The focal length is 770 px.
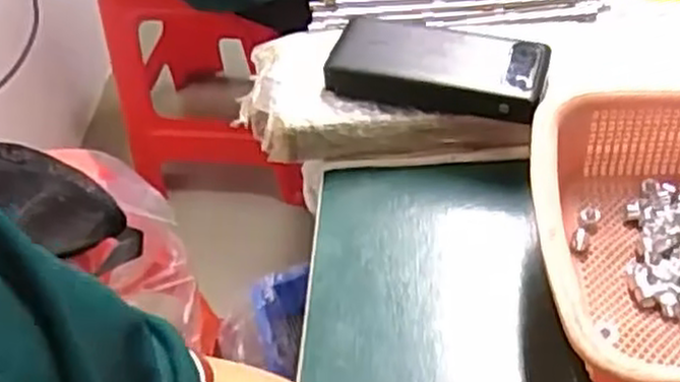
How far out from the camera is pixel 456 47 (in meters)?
0.539

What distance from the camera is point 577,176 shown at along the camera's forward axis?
0.515m

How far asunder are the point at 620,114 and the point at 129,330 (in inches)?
13.32

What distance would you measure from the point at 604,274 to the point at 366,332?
153 mm

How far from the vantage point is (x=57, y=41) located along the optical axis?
1.717 meters

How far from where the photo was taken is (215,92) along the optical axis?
174.9 centimetres

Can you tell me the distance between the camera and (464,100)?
0.526 m

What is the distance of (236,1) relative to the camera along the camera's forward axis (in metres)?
1.173

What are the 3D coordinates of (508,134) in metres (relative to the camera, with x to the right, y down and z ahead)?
(0.122, -0.041, 0.545)

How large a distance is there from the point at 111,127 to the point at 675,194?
1484 millimetres

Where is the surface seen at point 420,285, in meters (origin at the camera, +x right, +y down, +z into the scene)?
(0.052, 0.060, 0.486)

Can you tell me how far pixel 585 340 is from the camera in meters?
0.358

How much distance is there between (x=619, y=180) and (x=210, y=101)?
4.371ft

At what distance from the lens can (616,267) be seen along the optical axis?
474 millimetres

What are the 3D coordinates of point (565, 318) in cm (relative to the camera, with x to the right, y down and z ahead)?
(11.1, 6.2, 36.8)

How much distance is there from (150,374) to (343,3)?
396 millimetres

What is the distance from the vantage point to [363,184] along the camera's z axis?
1.798ft
